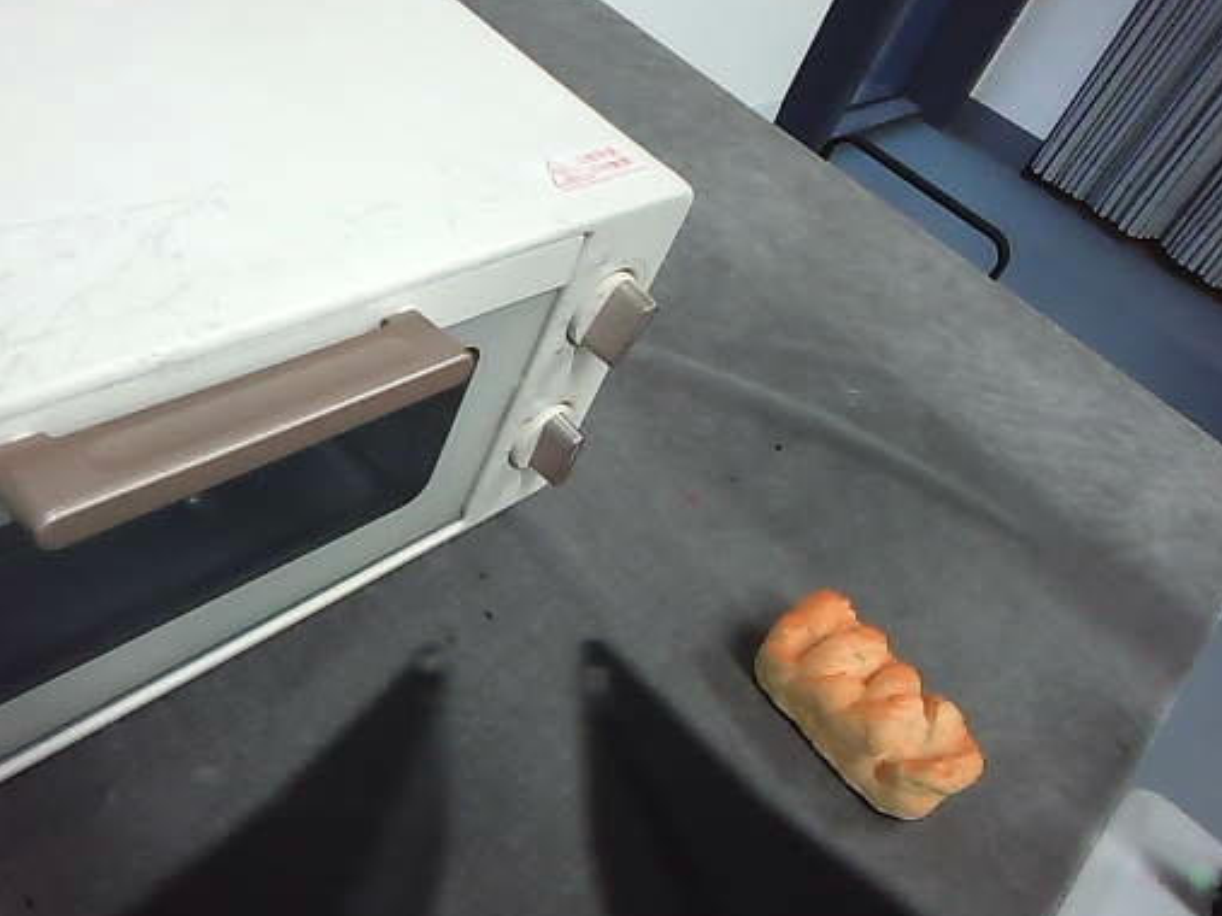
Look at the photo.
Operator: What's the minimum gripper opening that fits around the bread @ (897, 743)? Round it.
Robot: 6 cm
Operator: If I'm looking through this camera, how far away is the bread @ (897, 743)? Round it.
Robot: 47 cm
